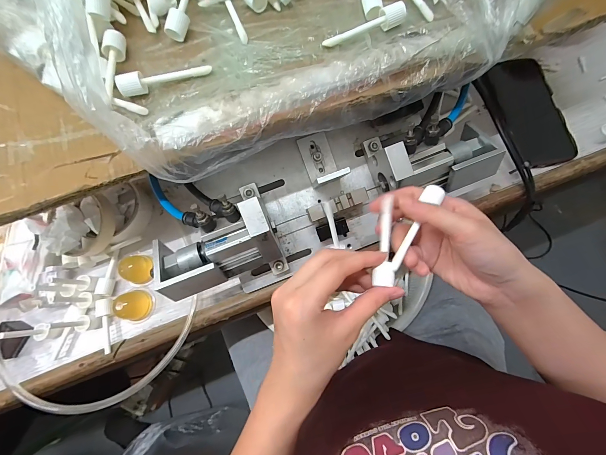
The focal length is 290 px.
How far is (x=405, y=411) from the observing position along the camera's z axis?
240 millimetres

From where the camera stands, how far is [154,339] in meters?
0.35

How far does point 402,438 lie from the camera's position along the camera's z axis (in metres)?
0.21

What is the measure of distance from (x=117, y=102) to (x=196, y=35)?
0.334ft

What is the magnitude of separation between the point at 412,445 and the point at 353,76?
28.9 centimetres

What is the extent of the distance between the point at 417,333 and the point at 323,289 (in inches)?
13.90

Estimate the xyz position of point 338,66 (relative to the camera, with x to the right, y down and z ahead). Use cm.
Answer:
(3.2, -14.2, 25.0)

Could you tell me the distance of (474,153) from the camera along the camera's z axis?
313 mm

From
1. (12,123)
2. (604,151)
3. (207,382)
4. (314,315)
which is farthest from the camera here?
(207,382)

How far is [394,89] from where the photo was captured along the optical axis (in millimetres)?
258

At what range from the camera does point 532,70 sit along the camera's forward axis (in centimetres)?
42.3

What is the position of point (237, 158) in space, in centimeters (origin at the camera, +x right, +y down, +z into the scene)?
(-6.0, -6.3, 26.4)

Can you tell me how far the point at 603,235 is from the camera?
42.50 inches

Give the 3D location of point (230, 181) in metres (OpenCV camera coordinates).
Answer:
(-0.086, -0.054, 0.342)

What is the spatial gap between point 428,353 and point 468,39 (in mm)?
350

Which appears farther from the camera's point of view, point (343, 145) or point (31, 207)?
point (343, 145)

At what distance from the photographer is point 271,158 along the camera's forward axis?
34.4cm

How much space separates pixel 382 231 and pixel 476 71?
0.564 ft

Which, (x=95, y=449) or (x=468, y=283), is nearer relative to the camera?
(x=468, y=283)

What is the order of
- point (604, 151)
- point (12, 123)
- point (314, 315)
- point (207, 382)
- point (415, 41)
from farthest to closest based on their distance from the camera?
point (207, 382), point (604, 151), point (12, 123), point (415, 41), point (314, 315)

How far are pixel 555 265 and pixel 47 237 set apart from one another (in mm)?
1533

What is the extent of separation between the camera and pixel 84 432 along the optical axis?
1.03 metres

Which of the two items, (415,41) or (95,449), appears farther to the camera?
(95,449)
